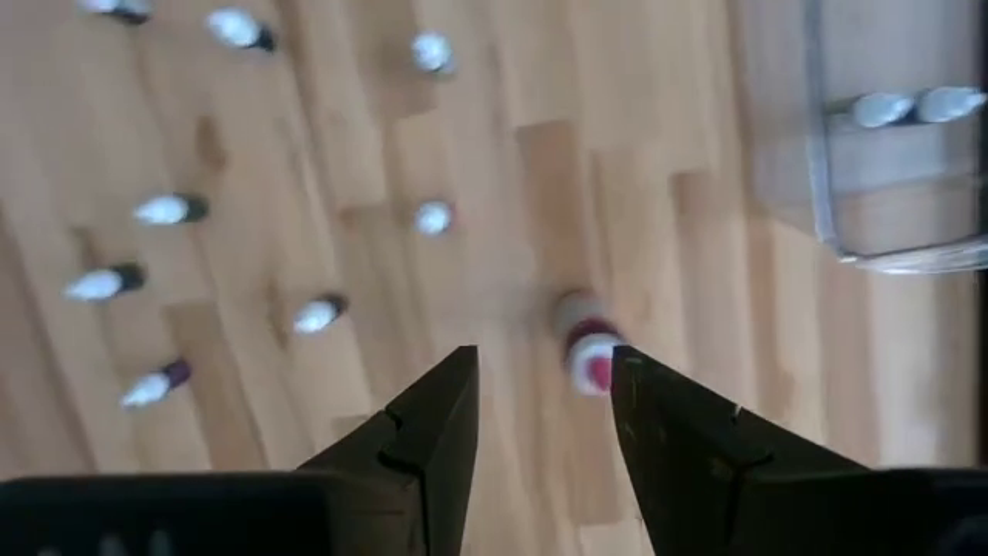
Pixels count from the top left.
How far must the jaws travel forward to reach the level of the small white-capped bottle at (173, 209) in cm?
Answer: 20.1 centimetres.
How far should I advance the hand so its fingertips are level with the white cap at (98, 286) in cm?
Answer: 19.2 centimetres.
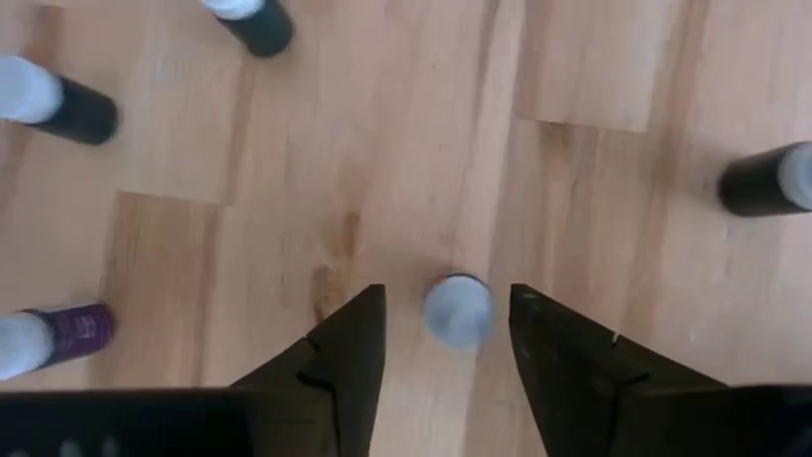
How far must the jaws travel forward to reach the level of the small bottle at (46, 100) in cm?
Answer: 2.9 centimetres.
